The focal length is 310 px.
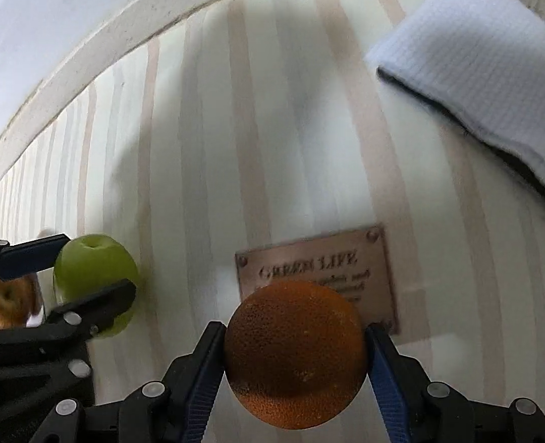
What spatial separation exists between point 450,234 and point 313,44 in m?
0.128

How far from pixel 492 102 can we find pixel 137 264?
0.213 m

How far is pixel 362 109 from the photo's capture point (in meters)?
0.143

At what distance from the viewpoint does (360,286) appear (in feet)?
0.427

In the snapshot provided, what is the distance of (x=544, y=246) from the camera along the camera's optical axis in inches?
3.86

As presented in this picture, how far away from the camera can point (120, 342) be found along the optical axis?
0.184 m

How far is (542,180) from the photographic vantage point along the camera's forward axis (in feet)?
0.292

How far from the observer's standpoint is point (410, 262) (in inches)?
4.85

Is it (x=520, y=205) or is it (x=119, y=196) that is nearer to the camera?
(x=520, y=205)

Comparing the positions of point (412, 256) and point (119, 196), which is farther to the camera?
point (119, 196)

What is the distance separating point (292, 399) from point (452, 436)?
0.168 feet

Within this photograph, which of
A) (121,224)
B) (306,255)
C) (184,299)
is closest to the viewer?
(306,255)

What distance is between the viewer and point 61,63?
22.8cm

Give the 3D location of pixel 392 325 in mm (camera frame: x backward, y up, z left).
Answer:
(-121, -44, -51)

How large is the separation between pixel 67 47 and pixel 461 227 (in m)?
0.342

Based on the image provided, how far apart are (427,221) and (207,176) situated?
0.117 meters

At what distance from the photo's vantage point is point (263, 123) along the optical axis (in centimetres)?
16.4

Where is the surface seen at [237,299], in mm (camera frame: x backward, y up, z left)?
(-153, -39, 18)

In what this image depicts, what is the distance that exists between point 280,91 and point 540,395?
20.5cm

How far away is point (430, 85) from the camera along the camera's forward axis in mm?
117

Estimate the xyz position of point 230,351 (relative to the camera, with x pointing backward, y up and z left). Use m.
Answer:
(-0.095, -0.042, 0.014)

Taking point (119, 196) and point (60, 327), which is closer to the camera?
point (60, 327)

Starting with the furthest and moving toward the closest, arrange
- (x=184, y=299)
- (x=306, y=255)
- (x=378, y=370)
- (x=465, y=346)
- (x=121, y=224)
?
(x=121, y=224) → (x=184, y=299) → (x=306, y=255) → (x=465, y=346) → (x=378, y=370)
